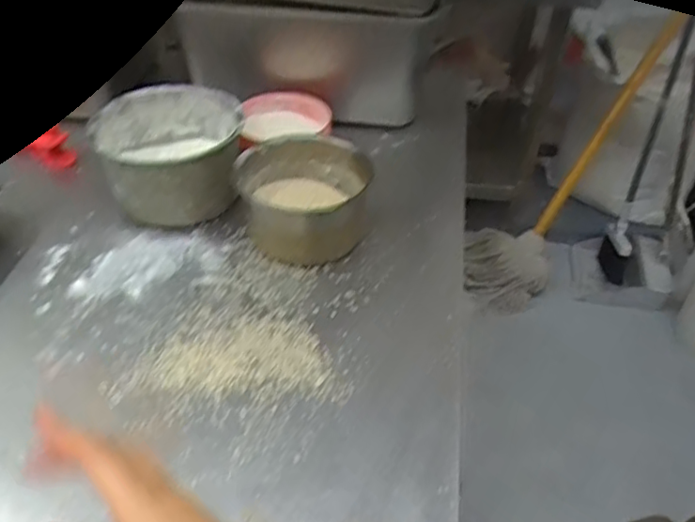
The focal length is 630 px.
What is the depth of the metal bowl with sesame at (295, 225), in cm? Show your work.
Endpoints: (233, 175), (374, 175)
Real size: about 14.2 cm
Size in pixels = 374 - 233 = 141 px
Depth = focal length * real size / size in pixels = 630 * 14.2 / 141 = 63.4 cm
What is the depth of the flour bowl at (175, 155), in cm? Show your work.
Endpoints: (86, 127), (243, 127)
Real size: about 16.8 cm
Size in pixels = 243 - 86 = 157 px
Depth = focal length * real size / size in pixels = 630 * 16.8 / 157 = 67.4 cm
